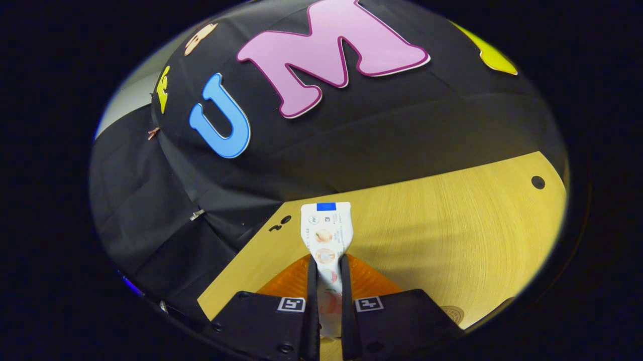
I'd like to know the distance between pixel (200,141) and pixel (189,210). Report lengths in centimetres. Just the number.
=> 52.6
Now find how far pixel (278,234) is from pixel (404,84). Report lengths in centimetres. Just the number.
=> 64.8
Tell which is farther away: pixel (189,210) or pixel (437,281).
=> pixel (189,210)
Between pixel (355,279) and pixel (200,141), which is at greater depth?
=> pixel (200,141)
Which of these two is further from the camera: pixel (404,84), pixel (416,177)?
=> pixel (416,177)
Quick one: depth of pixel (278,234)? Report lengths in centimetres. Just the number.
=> 56.1
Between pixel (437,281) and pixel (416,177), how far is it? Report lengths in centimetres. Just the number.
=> 33.7
